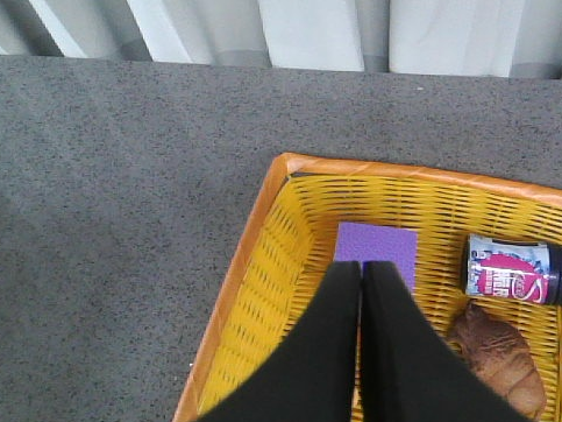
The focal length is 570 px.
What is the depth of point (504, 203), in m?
0.461
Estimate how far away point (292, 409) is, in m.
0.064
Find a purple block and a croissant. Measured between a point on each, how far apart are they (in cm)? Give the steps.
Purple block: at (362, 241), depth ≈ 42.7 cm
Croissant: at (495, 349), depth ≈ 41.2 cm
Difference across the image ≈ 12.0 cm
Depth difference = 42.7 − 41.2 = 1.5 cm
Total distance = √(difference across the image² + depth difference²) = √(12.0² + 1.5²) = 12.1 cm
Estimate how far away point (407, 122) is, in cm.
57.3
